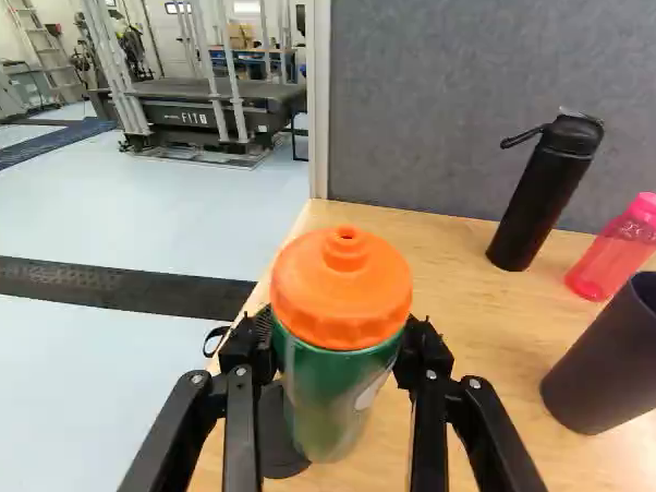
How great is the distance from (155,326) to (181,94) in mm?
2211

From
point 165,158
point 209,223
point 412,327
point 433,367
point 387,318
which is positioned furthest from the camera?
point 165,158

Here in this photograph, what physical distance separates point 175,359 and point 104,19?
8.947 feet

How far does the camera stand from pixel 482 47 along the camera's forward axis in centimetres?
46.0

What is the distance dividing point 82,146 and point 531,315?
4529mm

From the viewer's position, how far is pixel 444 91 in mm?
509

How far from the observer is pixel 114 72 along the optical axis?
2298mm

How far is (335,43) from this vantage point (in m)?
0.505

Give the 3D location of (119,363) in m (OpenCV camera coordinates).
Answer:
(-0.854, 0.483, 1.046)

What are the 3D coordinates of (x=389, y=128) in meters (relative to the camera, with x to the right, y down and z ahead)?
(0.133, -0.253, 0.567)

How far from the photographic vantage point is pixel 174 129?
107.32 inches

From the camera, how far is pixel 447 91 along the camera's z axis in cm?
50.8

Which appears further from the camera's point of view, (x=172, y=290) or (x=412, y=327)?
(x=172, y=290)

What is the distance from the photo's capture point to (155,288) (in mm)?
1376

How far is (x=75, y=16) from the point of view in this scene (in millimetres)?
4561

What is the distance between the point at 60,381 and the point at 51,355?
0.165m

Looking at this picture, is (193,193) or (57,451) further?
(193,193)
